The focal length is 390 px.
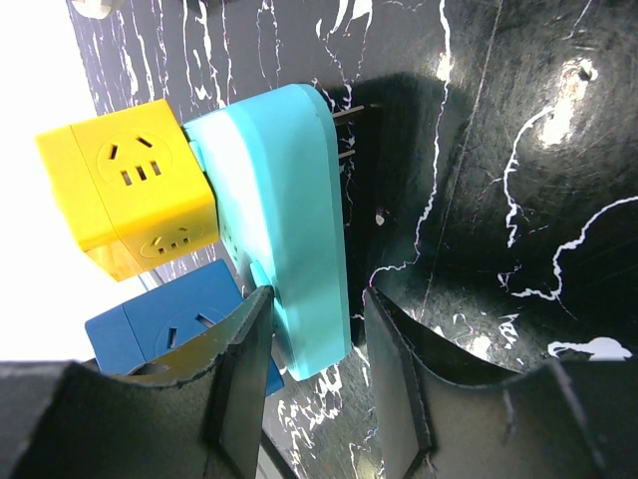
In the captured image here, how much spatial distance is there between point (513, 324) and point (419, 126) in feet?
0.225

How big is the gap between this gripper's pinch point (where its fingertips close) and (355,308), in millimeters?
43

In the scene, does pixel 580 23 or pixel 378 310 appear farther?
pixel 378 310

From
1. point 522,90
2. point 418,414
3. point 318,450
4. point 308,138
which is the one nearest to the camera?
point 418,414

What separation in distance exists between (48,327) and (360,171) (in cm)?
81.7

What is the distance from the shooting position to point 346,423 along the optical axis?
0.766ft

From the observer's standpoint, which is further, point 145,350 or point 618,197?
point 145,350

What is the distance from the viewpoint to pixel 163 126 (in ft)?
0.578

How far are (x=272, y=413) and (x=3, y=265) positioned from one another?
22.69 inches

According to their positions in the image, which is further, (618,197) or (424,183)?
(424,183)

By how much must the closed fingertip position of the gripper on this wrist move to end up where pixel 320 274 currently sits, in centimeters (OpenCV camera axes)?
(0.1, -0.7, 0.0)

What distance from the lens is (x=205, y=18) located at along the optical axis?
8.38 inches

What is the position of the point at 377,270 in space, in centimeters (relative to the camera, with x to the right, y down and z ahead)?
(2.3, 1.1, 16.4)

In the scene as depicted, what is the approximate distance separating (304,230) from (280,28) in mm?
92

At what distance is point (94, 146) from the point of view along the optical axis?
0.166 m

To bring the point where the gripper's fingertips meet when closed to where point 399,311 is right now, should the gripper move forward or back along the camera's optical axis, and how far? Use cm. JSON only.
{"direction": "back", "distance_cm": 3.6}

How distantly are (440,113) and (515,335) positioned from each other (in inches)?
2.83

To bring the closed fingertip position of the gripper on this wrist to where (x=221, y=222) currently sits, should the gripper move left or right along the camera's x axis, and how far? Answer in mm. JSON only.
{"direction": "left", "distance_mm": 47}

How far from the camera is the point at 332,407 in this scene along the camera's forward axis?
24.2 cm

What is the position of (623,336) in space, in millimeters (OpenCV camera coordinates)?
(74, 23, 95)

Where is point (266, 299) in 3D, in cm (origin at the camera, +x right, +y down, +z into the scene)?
(-1.9, 1.9, 12.9)

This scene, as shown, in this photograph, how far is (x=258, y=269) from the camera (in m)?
0.153

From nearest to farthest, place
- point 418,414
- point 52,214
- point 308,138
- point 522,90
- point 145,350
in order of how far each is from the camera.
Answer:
point 418,414 < point 522,90 < point 308,138 < point 145,350 < point 52,214

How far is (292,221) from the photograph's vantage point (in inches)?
5.08

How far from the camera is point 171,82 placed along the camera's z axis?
11.17 inches

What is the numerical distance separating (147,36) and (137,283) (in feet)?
2.016

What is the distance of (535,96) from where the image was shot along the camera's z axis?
94 mm
